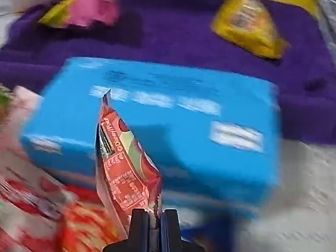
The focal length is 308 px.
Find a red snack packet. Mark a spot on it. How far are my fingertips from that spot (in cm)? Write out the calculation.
Where the fingertips would meet: at (156, 224), depth ~ 12.9 cm
Red snack packet: at (128, 169), depth ~ 13.4 cm
Ahead = object depth - fingertip depth = 13.4 - 12.9 = 0.5 cm
Right of the fingertips ~ -1.2 cm
Down from the fingertips ~ -2.3 cm
Distance = sqrt(ahead**2 + right**2 + down**2) = sqrt(0.5**2 + (-1.2)**2 + (-2.3)**2) = 2.6 cm
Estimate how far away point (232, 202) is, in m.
0.178
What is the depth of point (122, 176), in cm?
13.4
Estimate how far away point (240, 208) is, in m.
0.182
